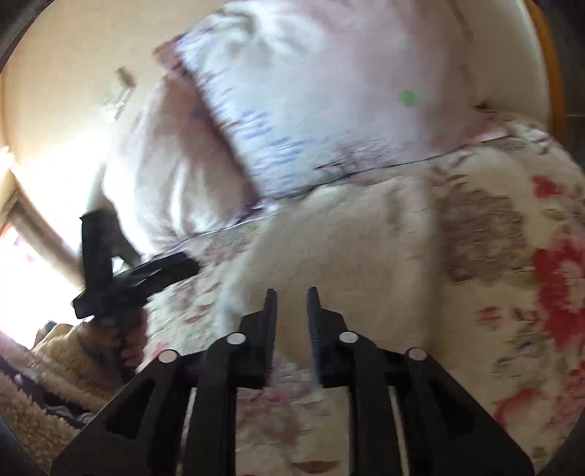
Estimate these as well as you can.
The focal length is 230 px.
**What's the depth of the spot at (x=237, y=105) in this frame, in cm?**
It's 30 cm away.

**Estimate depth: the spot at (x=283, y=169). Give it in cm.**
36 cm or so.

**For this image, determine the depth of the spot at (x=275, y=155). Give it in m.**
That's 0.34 m.

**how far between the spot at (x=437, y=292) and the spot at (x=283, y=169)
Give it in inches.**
The distance is about 11 in.

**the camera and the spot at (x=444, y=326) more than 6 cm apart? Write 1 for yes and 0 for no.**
1

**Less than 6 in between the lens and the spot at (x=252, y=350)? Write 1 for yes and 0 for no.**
1

